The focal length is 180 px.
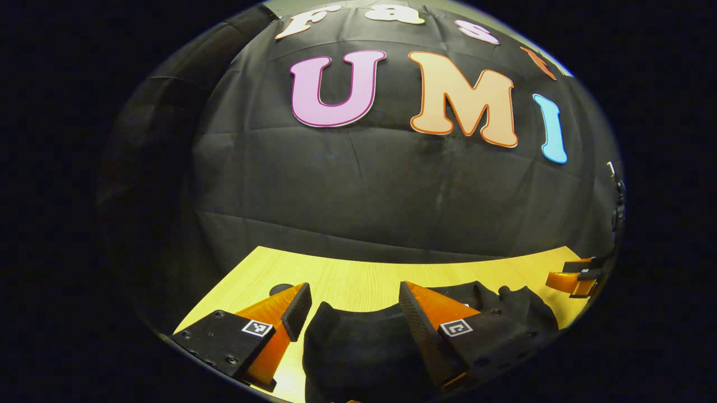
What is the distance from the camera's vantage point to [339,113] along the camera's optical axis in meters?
0.41

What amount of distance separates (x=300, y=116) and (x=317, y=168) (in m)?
0.18

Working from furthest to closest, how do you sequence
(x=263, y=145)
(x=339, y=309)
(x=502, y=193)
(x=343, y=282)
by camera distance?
(x=263, y=145) → (x=502, y=193) → (x=343, y=282) → (x=339, y=309)

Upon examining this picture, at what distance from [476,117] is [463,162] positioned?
0.487ft

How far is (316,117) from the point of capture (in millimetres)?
419

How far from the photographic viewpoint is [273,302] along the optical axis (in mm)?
91

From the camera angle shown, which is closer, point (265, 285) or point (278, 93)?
point (265, 285)

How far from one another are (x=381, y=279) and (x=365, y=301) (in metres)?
0.07

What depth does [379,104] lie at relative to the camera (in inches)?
14.96

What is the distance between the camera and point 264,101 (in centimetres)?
42.4

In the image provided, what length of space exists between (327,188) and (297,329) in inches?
16.13

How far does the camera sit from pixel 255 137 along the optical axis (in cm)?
45.6

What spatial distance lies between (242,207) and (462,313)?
0.61 m

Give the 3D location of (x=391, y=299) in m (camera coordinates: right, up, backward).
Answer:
(0.053, -0.173, -0.239)

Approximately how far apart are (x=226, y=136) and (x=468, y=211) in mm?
802

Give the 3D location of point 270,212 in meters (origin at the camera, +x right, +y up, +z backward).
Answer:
(-0.271, -0.033, -0.497)

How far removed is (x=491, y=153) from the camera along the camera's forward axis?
0.34m

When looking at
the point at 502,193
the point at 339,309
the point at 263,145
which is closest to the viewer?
the point at 339,309

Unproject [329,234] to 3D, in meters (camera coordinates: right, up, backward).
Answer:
(-0.085, -0.102, -0.499)

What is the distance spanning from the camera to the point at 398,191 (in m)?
0.44

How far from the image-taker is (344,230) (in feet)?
1.61

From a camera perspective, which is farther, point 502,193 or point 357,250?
point 357,250

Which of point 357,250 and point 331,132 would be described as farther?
point 357,250
